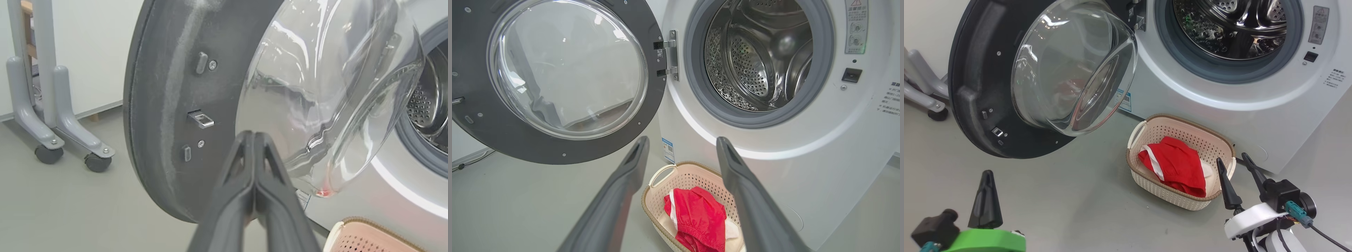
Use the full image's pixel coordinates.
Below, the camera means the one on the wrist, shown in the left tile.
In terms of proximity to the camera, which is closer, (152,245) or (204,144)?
(204,144)

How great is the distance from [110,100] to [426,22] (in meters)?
0.840

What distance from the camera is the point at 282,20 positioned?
0.767 ft

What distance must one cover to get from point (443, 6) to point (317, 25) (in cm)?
37.3

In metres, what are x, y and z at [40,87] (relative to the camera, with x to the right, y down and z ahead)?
(-0.470, -0.101, 0.790)

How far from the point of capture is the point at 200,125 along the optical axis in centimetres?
22.2

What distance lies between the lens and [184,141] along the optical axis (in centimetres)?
22.5

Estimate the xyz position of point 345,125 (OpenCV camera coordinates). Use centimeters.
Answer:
(12.5, 0.1, 27.9)

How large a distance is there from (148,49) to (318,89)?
14.8 cm

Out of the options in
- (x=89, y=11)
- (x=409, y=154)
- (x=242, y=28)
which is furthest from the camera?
(x=89, y=11)

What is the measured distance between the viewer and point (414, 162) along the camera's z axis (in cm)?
53.9

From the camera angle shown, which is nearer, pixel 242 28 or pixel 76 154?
pixel 242 28

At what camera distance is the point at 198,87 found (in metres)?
0.212

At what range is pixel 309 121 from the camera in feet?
0.858

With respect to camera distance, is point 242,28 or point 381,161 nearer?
point 242,28

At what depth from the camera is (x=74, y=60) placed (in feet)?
2.613

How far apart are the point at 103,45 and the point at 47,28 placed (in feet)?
0.444

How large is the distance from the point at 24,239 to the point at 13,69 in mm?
440

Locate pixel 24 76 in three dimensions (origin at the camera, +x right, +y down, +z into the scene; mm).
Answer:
(-523, -131, 806)

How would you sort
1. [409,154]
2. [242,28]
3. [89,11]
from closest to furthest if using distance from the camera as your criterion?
1. [242,28]
2. [409,154]
3. [89,11]

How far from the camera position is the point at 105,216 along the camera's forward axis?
27.01 inches

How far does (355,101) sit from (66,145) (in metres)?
0.815

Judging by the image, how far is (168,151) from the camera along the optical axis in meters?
0.221
